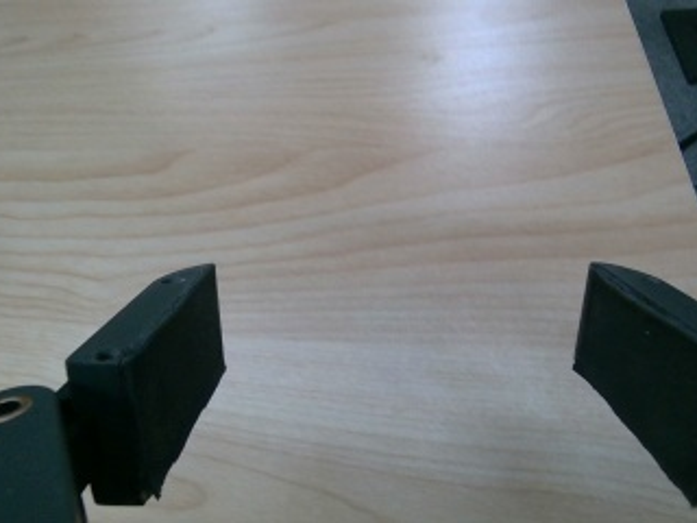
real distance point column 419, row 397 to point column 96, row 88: 22.5 centimeters
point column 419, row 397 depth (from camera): 13.7 centimeters
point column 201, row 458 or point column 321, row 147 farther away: point column 321, row 147
